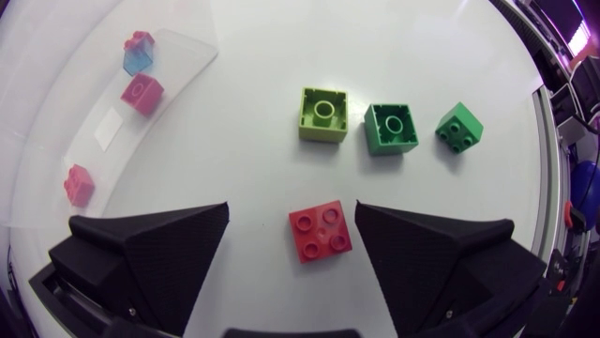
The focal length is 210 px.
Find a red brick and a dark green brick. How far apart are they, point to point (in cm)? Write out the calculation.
Red brick: pixel (322, 232), depth ~ 11.6 cm
Dark green brick: pixel (392, 129), depth ~ 14.3 cm
Offset across the image ~ 8.5 cm
Depth offset = 14.3 - 11.6 = 2.7 cm
Total distance = sqrt(offset across the image**2 + depth offset**2) = sqrt(8.5**2 + 2.7**2) = 8.9 cm
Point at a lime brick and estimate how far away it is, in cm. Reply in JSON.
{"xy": [324, 115], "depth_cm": 14.7}
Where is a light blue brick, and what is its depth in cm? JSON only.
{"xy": [139, 59], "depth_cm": 11.0}
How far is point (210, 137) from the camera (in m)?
0.158
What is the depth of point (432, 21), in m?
0.208
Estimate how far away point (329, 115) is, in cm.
13.6
